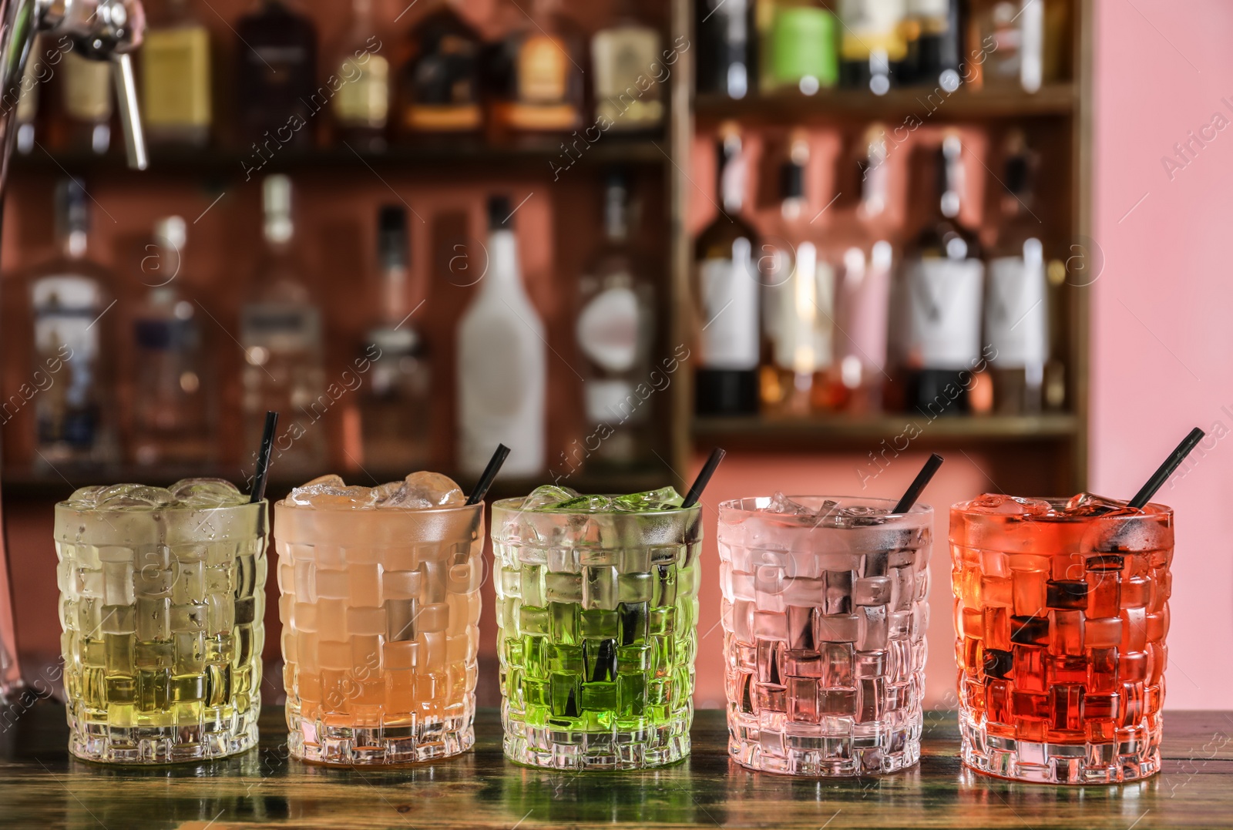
Edge to edge, the textured glass tumbler at 1062,643 spans 0.081 m.
Edge to edge, the black drinking straw at 264,458 spans 0.005 m.
Edge to edge, the cocktail glass at 380,619 spans 0.079 m.
Edge to edge, the blurred liquor bottle at 283,345 spans 0.064 m.
